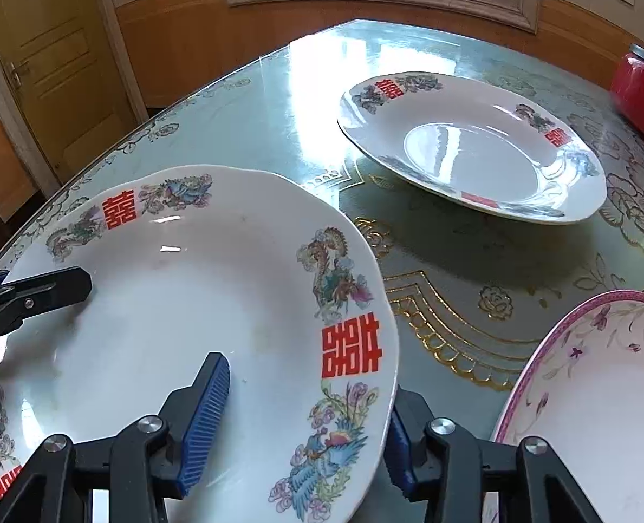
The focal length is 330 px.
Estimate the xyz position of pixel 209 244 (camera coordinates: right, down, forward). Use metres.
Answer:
(-0.055, -0.008, 0.158)

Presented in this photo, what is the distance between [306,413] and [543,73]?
62.5cm

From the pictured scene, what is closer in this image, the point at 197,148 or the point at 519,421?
the point at 519,421

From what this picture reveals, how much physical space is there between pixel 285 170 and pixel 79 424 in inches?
7.62

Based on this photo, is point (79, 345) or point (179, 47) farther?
point (179, 47)

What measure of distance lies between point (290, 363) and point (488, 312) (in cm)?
9.5

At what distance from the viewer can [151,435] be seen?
0.06 metres

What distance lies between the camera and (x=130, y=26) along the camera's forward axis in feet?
5.14

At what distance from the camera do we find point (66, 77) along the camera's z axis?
4.962 feet

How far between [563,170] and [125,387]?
0.956 ft

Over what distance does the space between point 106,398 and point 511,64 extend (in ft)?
2.12

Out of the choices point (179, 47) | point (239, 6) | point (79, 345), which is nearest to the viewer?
point (79, 345)

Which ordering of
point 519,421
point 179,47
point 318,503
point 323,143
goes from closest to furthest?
point 318,503, point 519,421, point 323,143, point 179,47

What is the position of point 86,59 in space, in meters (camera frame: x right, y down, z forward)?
(-1.592, -1.441, 1.574)

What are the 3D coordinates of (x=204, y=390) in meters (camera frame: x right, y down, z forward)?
(-0.034, 0.038, 0.089)

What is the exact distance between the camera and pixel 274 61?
0.39 metres

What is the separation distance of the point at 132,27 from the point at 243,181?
2433 millimetres

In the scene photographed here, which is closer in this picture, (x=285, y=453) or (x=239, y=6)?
(x=285, y=453)

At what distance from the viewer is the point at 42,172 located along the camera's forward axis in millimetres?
1626

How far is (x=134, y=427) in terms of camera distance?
6.5 cm

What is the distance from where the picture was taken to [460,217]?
0.18 metres

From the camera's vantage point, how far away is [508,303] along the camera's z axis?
146 mm

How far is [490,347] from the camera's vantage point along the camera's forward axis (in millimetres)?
132
